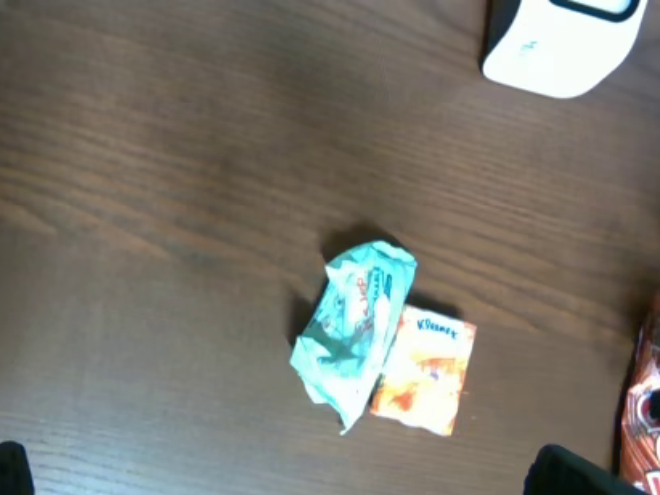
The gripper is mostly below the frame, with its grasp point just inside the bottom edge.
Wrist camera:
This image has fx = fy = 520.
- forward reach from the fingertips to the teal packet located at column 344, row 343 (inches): 7.8
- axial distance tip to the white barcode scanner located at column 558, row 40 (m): 0.312
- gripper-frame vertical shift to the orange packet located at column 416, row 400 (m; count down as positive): 0.132
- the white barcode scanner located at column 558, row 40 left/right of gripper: right
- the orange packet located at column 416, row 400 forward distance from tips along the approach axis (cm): 19.0
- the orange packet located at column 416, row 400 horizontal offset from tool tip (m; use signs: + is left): -0.088
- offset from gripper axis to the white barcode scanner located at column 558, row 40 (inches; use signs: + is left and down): (-7.4, -2.8)
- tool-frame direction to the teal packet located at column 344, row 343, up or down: down
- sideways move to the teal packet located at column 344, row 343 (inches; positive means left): -1.6
